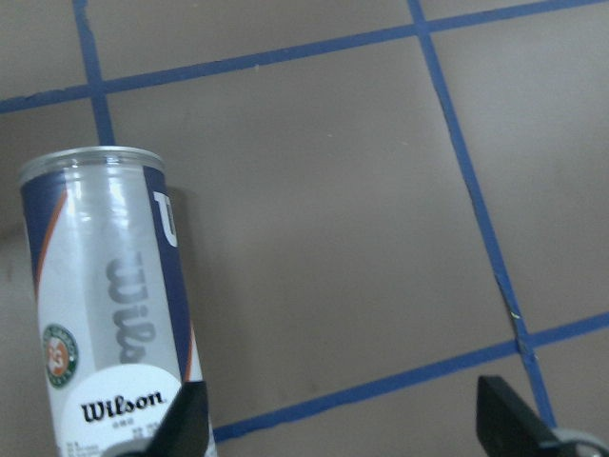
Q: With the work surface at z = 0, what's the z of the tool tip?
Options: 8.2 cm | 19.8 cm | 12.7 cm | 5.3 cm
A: 12.7 cm
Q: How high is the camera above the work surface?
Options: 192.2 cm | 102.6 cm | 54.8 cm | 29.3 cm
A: 29.3 cm
